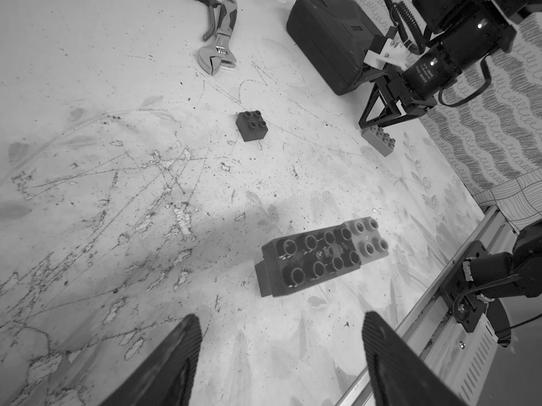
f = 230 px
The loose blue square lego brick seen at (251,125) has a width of four centimetres.
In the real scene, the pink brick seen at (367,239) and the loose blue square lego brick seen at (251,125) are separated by twenty centimetres, point to point.
